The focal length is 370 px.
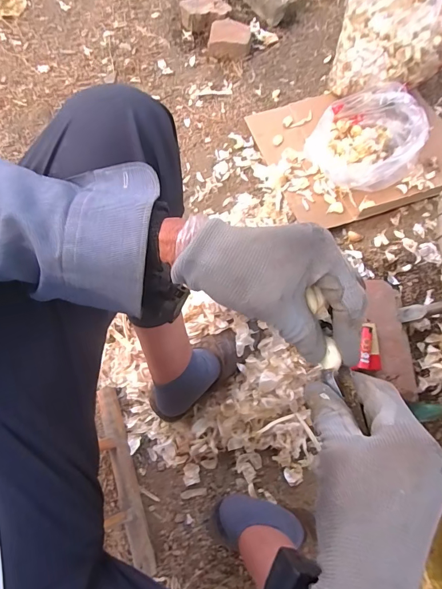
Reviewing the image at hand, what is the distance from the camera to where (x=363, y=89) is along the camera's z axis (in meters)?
1.01

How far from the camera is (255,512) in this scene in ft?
1.95

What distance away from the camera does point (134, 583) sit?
1.042 ft

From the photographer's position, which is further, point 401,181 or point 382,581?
point 401,181

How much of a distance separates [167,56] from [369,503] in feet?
4.09

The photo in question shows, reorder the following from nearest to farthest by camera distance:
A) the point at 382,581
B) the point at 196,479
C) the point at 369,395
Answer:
1. the point at 382,581
2. the point at 369,395
3. the point at 196,479

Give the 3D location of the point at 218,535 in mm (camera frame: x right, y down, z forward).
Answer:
(-7, 426, 639)

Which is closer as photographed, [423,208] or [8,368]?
[8,368]

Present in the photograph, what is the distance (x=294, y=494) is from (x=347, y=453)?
524mm

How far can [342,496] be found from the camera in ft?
0.72

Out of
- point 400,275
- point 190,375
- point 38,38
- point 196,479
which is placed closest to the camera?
point 190,375

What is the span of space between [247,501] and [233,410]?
0.491ft

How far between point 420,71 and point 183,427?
99.9cm

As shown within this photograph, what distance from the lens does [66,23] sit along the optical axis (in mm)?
1144

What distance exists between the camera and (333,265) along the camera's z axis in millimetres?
255

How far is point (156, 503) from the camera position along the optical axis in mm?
653

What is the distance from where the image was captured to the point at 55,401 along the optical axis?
13.39 inches

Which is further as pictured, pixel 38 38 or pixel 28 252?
pixel 38 38

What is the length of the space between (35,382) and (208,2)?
1228mm

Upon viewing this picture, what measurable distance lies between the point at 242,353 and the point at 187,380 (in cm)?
13.1

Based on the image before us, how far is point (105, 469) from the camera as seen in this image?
66.7cm

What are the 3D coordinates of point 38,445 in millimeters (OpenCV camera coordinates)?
(-163, 135, 314)

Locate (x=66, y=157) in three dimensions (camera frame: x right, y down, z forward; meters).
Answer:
(-0.140, -0.122, 0.332)
